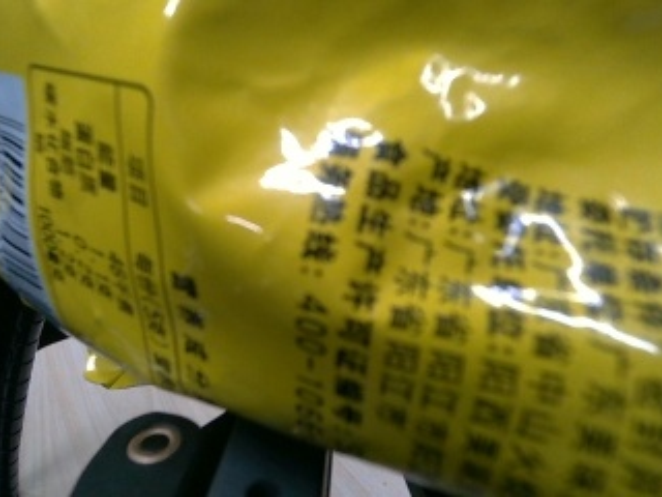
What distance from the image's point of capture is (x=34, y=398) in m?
0.283

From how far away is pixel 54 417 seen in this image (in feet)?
0.871

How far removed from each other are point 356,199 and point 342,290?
0.034 feet

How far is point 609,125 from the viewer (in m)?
0.053

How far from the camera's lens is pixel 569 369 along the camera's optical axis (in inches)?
1.85

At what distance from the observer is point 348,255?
5.1 cm

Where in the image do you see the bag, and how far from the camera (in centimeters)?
(381, 208), 5.1 centimeters

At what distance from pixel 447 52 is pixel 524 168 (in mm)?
16

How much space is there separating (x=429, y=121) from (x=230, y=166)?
2.4 centimetres

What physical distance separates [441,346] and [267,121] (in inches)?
1.28

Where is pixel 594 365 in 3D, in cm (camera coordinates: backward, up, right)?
(-4.7, -1.2, 2.6)

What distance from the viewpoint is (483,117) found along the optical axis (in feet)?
0.171

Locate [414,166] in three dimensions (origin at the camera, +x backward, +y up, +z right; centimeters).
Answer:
(-5.2, 0.9, 0.9)

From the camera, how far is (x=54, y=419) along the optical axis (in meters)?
0.264

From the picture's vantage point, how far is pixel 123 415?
265 mm
